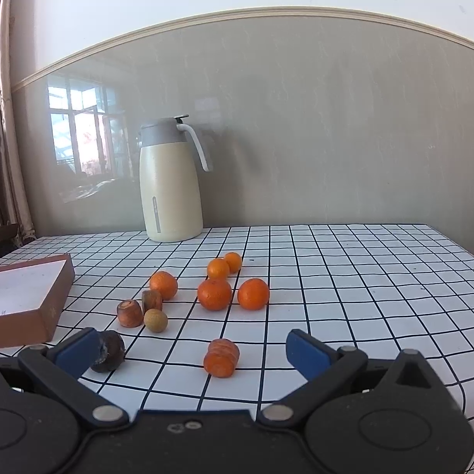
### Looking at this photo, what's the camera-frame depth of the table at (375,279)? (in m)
0.367 m

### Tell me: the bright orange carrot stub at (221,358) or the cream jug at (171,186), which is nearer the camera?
the bright orange carrot stub

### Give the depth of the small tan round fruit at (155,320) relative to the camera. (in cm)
31.6 cm

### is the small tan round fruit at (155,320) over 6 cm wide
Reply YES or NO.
NO

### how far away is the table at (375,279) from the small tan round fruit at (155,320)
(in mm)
316 mm

